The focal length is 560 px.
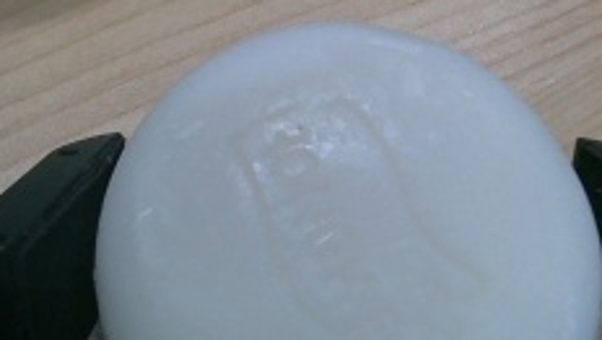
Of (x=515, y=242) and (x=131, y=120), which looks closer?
(x=515, y=242)

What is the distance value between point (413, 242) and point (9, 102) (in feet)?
0.29

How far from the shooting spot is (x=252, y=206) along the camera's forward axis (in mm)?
65

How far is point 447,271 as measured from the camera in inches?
2.48

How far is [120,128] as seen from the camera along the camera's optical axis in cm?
11.1

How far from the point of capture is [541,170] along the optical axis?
6.8cm

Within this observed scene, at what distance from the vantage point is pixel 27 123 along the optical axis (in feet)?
0.36

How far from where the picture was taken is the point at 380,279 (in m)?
0.06

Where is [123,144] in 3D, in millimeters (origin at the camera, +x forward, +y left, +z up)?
(86, 28, 4)

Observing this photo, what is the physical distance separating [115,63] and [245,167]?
0.209ft

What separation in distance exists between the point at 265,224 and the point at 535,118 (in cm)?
3.8

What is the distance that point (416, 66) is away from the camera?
7.2cm

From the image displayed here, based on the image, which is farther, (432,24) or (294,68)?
(432,24)

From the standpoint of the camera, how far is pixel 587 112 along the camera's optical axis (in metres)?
0.12

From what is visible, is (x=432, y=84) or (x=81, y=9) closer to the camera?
(x=432, y=84)

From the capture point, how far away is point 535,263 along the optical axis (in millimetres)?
64

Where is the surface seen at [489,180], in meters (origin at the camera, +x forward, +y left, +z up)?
(0.067, -0.022, -0.001)

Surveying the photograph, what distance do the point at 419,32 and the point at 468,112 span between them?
0.06 metres

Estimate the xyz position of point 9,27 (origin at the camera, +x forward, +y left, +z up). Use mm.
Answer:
(119, 64, 31)

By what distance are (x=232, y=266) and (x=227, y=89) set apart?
0.02m
